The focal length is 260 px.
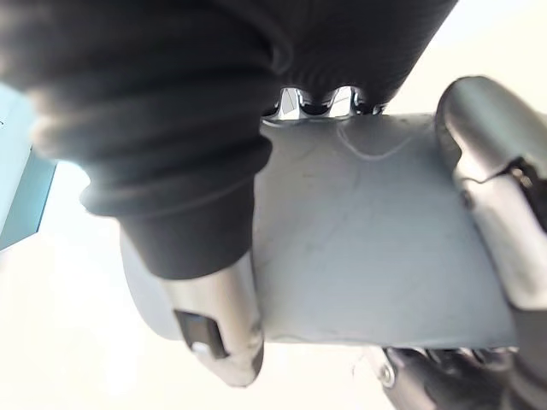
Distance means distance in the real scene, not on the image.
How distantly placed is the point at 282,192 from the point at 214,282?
3.7 cm

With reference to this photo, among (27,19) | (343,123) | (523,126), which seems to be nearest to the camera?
(27,19)

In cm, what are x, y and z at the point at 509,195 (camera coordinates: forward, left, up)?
(6.8, -6.4, 0.5)

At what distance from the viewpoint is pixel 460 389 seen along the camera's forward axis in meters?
0.084

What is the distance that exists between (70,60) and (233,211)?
1.60 inches

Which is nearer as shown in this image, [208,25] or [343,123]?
[208,25]

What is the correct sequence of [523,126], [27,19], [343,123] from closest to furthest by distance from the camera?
[27,19]
[523,126]
[343,123]

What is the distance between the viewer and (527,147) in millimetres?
65

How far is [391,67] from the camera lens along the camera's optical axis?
7.6 cm

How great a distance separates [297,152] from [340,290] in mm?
48

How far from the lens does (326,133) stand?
9.0 centimetres

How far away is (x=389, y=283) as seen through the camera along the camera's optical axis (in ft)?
0.269

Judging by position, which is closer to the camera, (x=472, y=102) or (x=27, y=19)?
(x=27, y=19)

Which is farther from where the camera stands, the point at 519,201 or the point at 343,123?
the point at 343,123

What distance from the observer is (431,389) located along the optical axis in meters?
0.090

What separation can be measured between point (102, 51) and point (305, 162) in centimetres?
6.1

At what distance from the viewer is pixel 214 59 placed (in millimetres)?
48

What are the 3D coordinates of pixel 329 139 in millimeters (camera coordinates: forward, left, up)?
(88, -21, 26)

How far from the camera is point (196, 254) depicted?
0.064m

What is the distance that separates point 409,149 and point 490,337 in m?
0.064

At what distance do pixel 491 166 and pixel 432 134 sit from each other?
0.022m

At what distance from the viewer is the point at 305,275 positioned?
0.278ft

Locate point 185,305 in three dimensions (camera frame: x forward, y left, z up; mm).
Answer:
(71, 22, -25)
